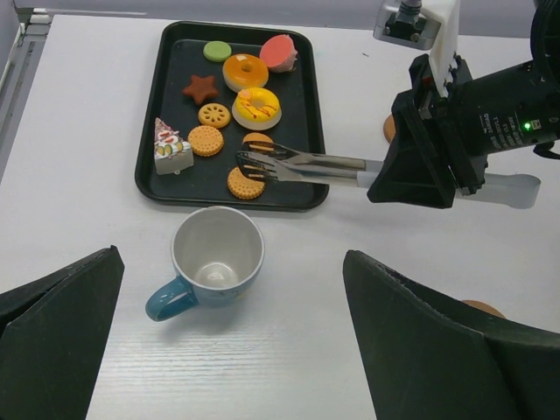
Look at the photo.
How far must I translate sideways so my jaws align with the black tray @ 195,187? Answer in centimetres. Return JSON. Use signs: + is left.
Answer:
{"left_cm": 6}
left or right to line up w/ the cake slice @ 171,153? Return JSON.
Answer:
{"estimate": "left"}
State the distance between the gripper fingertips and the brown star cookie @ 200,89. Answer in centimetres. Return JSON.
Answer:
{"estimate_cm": 45}
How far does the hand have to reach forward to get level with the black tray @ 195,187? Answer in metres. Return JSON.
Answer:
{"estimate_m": 0.25}
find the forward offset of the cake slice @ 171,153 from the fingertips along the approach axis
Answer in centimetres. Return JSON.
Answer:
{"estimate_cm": 26}
